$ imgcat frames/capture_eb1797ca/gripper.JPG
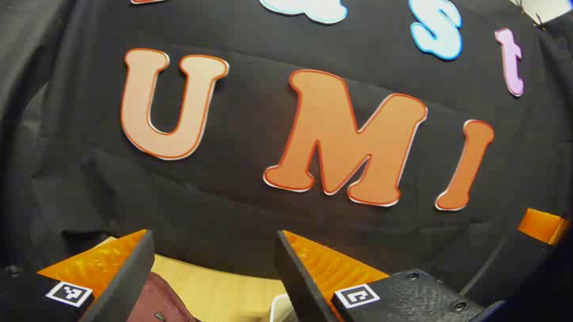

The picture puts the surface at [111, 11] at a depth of five hundred twenty-four millimetres.
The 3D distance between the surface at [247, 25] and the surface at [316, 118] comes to three hundred sixteen millimetres.
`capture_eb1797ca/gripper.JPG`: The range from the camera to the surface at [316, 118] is five hundred ninety-two millimetres.
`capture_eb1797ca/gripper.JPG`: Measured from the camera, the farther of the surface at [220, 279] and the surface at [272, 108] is the surface at [220, 279].
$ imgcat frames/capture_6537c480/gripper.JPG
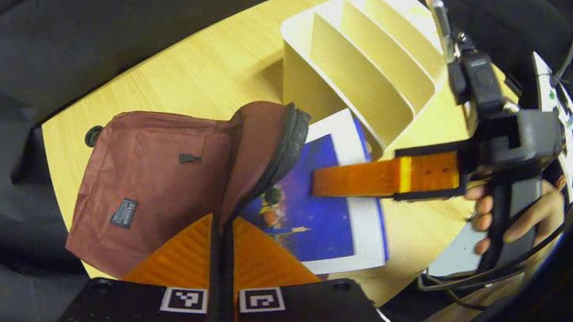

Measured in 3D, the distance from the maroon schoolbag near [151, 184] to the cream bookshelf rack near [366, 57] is three hundred seventy-five millimetres.
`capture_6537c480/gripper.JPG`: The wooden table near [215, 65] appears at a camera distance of five hundred one millimetres.
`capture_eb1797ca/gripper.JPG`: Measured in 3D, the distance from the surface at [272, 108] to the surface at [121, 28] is five hundred thirty-six millimetres.
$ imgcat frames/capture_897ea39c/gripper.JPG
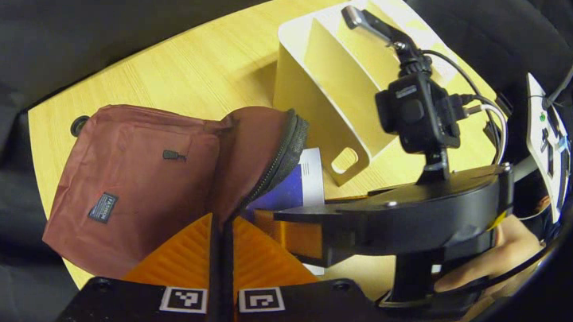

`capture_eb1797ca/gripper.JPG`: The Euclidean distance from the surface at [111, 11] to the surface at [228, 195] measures seven hundred forty-five millimetres.
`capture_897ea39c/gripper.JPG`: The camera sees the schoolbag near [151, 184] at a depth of three hundred twenty millimetres.
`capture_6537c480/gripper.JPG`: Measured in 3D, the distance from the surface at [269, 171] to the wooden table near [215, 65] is four hundred forty-eight millimetres.
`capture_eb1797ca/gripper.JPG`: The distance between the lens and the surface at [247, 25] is five hundred fifty-two millimetres.
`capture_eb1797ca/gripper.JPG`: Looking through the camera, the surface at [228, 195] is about six hundred twenty-six millimetres away.
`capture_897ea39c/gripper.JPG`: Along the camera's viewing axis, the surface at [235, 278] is eighty-nine millimetres out.
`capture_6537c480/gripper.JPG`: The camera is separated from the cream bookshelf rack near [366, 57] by three hundred thirty millimetres.
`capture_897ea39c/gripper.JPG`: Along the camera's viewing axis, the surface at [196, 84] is four hundred sixty-six millimetres out.
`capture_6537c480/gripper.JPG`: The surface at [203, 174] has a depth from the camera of three hundred fifty-two millimetres.
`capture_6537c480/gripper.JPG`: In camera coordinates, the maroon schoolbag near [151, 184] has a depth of three hundred twenty-nine millimetres.
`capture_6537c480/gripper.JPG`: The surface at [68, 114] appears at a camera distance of four hundred ten millimetres.
